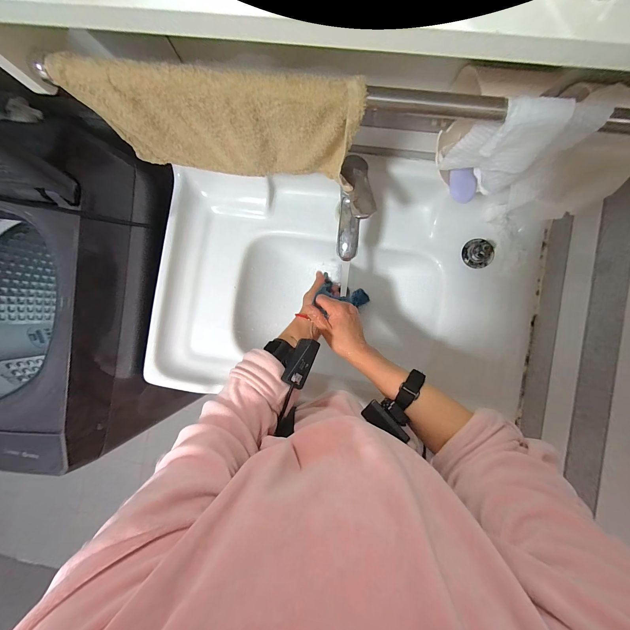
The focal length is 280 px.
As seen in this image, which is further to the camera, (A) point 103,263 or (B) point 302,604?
(A) point 103,263

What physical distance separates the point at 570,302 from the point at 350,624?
49.8 cm

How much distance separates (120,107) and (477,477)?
0.556m

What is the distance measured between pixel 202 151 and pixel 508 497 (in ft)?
1.721

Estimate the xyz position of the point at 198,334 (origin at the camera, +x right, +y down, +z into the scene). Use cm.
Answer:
(-25.2, 4.2, 60.2)

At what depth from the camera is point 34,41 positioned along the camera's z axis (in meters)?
0.276

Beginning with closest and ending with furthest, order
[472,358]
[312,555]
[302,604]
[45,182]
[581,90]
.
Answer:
[302,604] → [312,555] → [581,90] → [45,182] → [472,358]

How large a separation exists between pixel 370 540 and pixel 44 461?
21.32 inches

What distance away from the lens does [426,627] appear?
0.162 metres

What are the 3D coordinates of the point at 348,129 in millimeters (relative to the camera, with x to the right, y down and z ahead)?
(35, -190, 284)

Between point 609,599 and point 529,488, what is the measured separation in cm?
9.4

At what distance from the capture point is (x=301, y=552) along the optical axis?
20.8 centimetres

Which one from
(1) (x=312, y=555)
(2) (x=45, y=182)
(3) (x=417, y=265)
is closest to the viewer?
(1) (x=312, y=555)

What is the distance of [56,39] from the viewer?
0.960 feet

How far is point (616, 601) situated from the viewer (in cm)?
15.6

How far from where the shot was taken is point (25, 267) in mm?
796

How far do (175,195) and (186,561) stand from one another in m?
0.580

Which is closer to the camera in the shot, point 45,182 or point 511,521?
point 511,521

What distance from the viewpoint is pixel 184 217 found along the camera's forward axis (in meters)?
0.563

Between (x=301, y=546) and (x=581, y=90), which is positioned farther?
(x=581, y=90)

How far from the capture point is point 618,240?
1.199 feet

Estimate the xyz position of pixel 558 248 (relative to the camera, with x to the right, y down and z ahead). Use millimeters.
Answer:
(409, -113, 467)

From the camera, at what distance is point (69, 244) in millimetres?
426
